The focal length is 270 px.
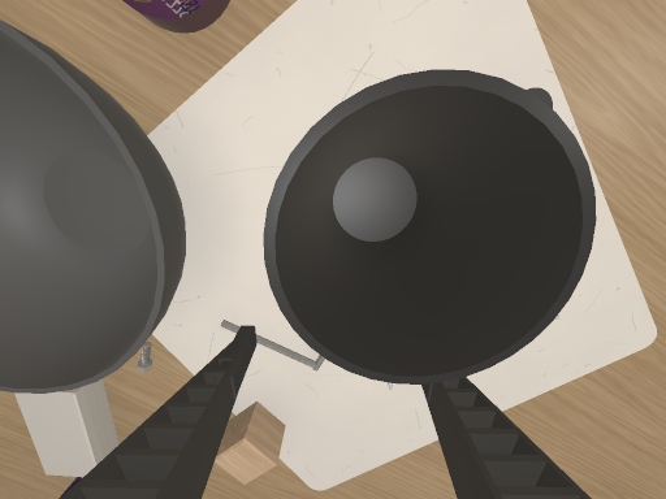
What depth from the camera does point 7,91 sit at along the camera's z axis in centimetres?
13.5

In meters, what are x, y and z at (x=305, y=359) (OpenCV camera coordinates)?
(-0.021, 0.083, 0.203)

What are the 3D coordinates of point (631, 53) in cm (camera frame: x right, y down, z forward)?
(15.9, -10.5, 14.3)

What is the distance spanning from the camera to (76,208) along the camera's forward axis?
17.1 cm

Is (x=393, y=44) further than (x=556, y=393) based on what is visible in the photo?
No

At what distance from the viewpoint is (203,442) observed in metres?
0.10

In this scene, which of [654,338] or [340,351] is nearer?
[340,351]

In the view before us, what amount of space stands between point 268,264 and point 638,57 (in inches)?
8.74

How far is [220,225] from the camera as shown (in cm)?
17.7

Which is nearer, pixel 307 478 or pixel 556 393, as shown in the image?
pixel 556 393

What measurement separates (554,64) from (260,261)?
0.675ft

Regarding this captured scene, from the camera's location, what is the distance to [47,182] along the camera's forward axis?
16.7 centimetres

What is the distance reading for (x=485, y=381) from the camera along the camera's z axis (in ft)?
0.69

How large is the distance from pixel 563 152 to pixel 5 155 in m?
0.26

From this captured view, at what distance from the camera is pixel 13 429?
24.0cm

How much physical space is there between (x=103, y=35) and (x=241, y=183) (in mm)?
104

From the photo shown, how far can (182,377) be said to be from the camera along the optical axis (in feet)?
0.71
